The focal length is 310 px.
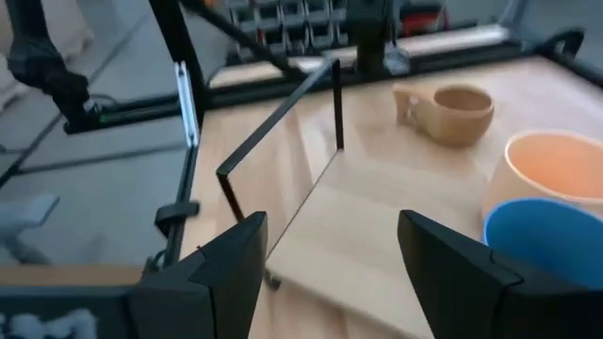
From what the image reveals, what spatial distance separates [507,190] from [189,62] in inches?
20.59

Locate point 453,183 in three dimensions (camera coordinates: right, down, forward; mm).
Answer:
(178, 15, 358)

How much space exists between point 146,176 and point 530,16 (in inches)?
138.99

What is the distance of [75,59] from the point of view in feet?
10.542

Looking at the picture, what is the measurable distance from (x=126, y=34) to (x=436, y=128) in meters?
4.271

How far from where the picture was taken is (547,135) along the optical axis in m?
0.273

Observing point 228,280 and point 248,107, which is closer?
point 228,280

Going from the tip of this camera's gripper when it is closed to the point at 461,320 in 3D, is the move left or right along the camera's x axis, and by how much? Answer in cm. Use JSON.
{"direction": "right", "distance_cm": 2.6}

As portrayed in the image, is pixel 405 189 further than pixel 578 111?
No

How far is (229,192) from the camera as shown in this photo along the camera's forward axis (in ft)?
0.736

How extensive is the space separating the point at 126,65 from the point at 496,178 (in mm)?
3442

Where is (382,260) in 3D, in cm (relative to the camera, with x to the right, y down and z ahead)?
(7.8, 8.8, 29.8)

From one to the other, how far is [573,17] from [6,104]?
5079 mm

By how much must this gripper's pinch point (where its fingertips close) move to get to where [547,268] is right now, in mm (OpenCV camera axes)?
(162, 51, 102)

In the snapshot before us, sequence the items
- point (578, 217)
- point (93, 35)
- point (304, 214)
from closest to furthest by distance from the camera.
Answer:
point (578, 217) → point (304, 214) → point (93, 35)

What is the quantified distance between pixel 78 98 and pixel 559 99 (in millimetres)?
873

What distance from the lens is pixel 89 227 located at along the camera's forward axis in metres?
1.533

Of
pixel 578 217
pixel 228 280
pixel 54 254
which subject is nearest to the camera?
pixel 228 280

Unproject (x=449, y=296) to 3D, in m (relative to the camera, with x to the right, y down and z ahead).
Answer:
(0.036, 0.031, 0.074)

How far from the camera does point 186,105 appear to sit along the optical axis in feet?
1.781

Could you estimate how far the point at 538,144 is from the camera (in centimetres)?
27.6

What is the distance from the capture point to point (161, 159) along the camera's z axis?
1.884 m

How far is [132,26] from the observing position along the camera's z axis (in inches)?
151.67

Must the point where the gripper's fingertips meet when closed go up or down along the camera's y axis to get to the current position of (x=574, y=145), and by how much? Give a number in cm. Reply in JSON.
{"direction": "up", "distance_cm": 4.1}

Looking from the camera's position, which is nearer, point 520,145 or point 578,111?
point 520,145

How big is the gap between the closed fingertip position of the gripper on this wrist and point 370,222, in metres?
0.234

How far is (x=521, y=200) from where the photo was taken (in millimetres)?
206
